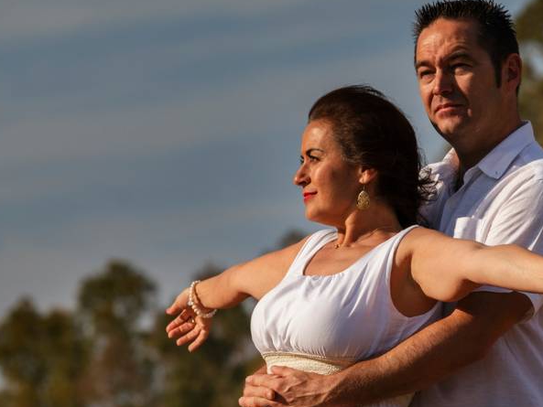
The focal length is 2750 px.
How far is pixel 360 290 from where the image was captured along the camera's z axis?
31.1 feet

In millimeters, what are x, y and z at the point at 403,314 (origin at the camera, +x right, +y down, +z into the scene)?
(459, 386, 9570)

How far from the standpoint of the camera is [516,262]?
8610 millimetres

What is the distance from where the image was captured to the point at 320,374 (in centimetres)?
953

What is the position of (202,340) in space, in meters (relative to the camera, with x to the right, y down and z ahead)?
(-0.29, 0.58, 11.54)

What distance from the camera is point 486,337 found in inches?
368

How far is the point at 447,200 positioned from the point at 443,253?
114cm

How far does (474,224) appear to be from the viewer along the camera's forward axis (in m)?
9.91

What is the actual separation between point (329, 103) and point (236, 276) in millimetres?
1139

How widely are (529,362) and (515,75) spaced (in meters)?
1.38

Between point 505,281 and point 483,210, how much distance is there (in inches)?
50.2

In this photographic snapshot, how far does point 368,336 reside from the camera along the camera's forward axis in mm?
9469

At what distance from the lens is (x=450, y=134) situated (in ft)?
34.3

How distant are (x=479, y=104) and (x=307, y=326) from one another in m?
1.35

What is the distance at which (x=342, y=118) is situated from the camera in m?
9.90

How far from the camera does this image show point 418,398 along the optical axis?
9783 mm

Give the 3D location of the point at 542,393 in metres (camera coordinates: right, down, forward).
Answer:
(0.96, 0.67, 9.72)

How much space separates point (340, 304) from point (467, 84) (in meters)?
1.29
